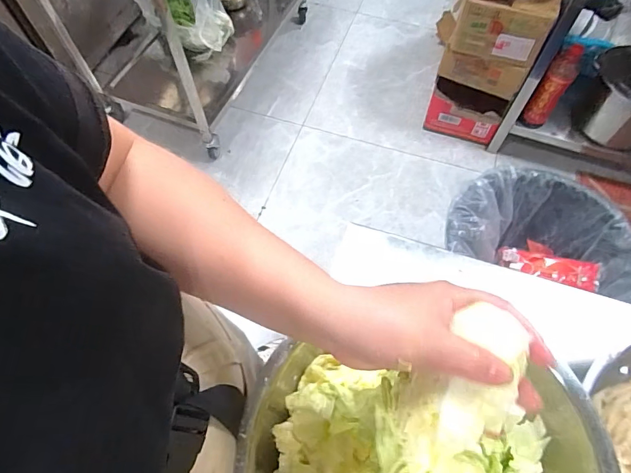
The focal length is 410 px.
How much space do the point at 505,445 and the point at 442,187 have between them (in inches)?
50.78

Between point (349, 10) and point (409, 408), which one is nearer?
point (409, 408)

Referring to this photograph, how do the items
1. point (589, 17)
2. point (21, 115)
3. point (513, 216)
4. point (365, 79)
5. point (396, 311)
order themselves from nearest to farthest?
point (21, 115) < point (396, 311) < point (513, 216) < point (589, 17) < point (365, 79)

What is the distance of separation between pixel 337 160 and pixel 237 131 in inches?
17.06

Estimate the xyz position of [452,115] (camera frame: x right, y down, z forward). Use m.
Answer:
(0.536, -0.475, 1.622)

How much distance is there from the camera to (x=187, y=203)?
0.985ft

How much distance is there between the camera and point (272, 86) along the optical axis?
72.11 inches

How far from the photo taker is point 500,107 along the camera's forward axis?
4.875 feet

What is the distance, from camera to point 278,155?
1690 mm

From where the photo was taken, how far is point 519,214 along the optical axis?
115.5 cm

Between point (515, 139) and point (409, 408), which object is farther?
point (515, 139)

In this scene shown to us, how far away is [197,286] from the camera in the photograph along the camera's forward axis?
306 millimetres

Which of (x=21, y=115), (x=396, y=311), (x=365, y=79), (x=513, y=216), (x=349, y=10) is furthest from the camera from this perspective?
(x=349, y=10)

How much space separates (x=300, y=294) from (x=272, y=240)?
4.9 cm

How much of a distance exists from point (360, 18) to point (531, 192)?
4.635 ft

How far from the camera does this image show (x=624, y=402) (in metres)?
0.469

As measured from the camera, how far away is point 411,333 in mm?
258

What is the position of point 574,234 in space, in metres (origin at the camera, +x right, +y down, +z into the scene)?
(0.679, -0.006, 1.085)

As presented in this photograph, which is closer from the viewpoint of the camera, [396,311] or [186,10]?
[396,311]

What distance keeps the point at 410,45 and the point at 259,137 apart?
864 mm

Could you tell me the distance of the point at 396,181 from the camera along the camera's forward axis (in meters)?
1.609

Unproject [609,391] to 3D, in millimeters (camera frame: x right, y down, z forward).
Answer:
(339, 179, 476)

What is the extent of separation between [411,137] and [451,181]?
26.0 cm
